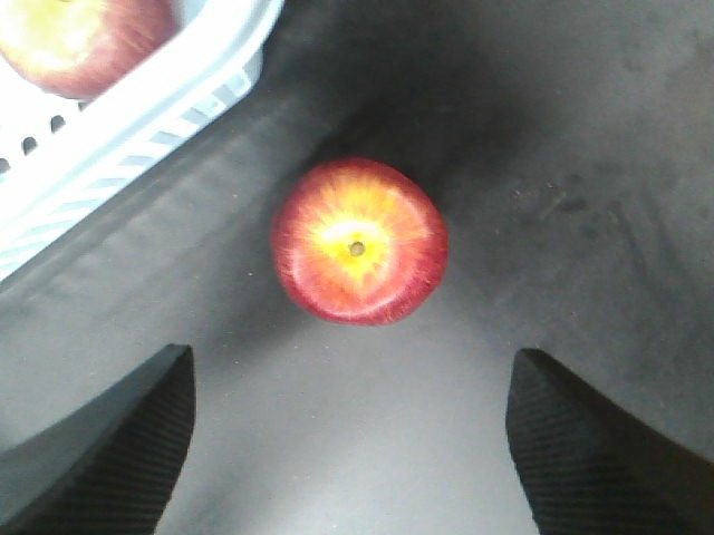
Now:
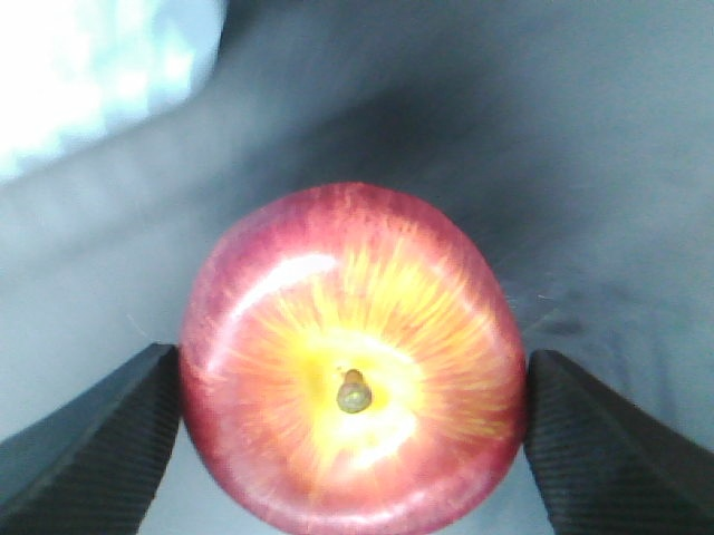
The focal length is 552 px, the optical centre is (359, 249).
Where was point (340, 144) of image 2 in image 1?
[364, 105]
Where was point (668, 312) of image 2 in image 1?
[655, 175]
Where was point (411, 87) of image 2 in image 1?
[408, 48]
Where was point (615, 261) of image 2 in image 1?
[601, 144]
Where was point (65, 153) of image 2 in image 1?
[169, 160]
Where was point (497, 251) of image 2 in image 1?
[504, 158]
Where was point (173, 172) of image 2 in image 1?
[247, 156]
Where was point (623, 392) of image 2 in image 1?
[632, 246]
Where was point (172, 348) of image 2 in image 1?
on the gripper
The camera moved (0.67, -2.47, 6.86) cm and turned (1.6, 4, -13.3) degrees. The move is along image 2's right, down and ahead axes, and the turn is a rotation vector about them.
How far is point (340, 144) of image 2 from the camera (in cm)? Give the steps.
Match in image 1: (364, 105)
Lens distortion: small
Corrected for the turn = (364, 105) rotated by (-1.6, -4, 13.3) degrees = (357, 122)
Parallax in y = 122 - 144 = -22 px
Pixels from centre = 122 - 249 = -127 px
Depth = (focal length · move down - pixels from centre · move ahead) / parallax = (552 · (-2.47) - (-127) · 6.86) / (-22) = (-1363.44 - (-871.22)) / (-22) = -492.22 / (-22) = 22.4 cm
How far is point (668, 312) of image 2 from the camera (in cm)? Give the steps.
Match in image 1: (655, 175)
Lens distortion: small
Corrected for the turn = (655, 175) rotated by (-1.6, -4, 13.3) degrees = (614, 256)
Parallax in y = 256 - 312 = -56 px
Pixels from centre = 256 - 249 = 7 px
Depth = (focal length · move down - pixels from centre · move ahead) / parallax = (552 · (-2.47) - 7 · 6.86) / (-56) = (-1363.44 - 48.02) / (-56) = -1411.46 / (-56) = 25.2 cm
